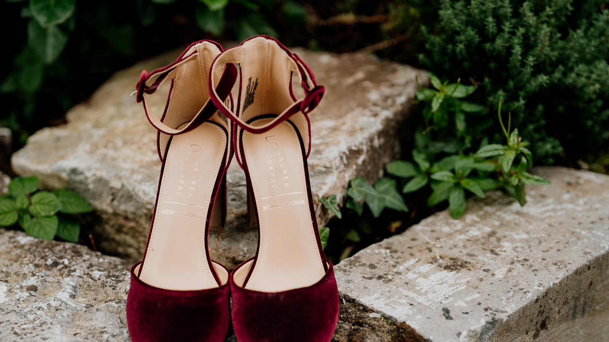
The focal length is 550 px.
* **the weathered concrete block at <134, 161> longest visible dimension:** 425 millimeters.
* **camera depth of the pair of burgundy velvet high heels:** 458 millimeters.
